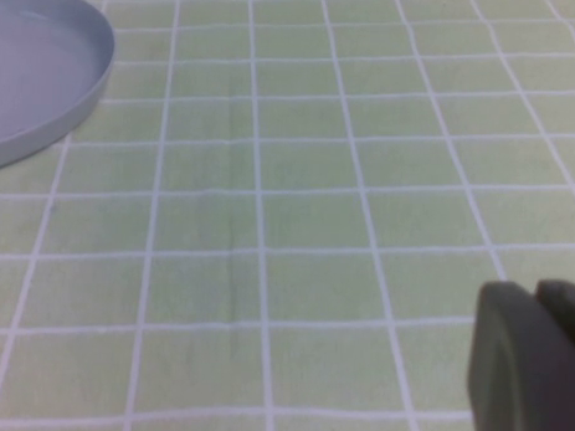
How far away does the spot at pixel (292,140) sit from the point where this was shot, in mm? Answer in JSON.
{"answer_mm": 412}

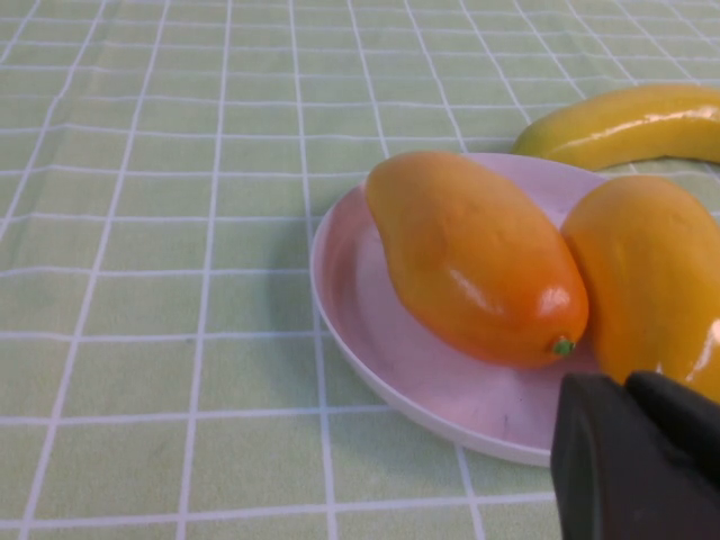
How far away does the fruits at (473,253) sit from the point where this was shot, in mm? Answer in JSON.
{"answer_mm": 241}

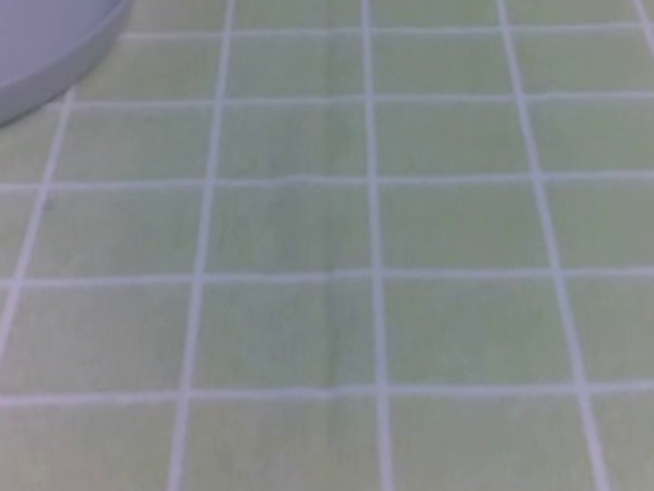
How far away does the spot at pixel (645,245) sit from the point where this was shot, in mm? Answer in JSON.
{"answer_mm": 354}

